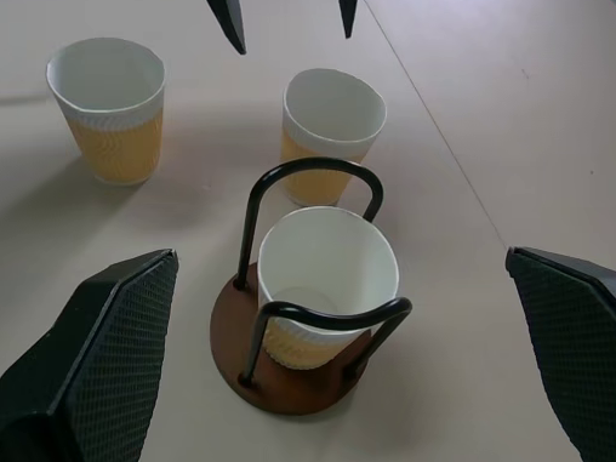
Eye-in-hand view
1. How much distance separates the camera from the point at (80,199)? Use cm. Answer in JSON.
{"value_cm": 34.1}
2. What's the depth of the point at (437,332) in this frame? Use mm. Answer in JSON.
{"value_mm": 338}
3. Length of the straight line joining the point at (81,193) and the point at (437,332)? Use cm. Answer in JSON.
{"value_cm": 27.3}
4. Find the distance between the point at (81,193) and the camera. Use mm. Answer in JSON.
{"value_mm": 343}
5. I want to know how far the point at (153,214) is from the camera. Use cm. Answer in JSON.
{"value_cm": 34.6}
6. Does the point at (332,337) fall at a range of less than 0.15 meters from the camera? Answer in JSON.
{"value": false}
